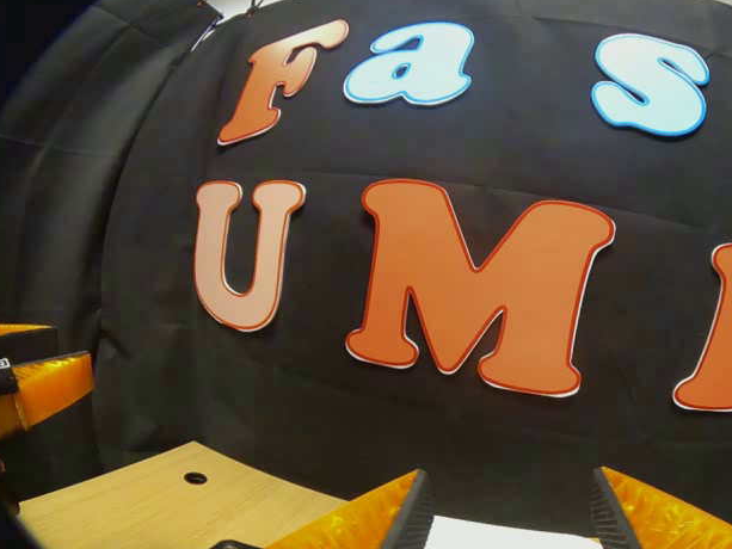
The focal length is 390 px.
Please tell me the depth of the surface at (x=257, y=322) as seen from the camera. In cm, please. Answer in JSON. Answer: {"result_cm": 66.6}
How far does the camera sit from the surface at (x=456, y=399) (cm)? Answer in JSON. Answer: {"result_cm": 51.1}
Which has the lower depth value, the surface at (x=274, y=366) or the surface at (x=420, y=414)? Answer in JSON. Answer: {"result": "surface at (x=420, y=414)"}
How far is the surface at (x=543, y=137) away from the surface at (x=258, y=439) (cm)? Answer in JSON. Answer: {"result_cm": 80.8}
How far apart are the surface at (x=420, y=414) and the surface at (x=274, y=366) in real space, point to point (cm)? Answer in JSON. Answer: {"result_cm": 28.4}
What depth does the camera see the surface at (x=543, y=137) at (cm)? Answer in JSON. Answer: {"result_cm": 44.4}
